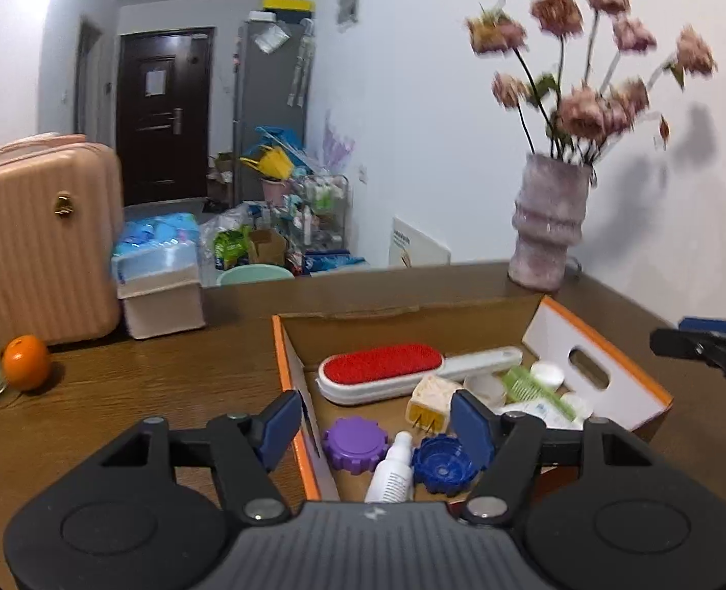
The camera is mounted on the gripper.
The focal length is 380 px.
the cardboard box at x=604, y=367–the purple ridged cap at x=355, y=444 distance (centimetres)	27.3
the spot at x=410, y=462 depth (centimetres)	27.4
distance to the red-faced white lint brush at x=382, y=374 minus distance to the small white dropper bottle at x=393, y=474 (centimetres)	10.0
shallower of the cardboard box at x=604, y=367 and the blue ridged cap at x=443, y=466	blue ridged cap
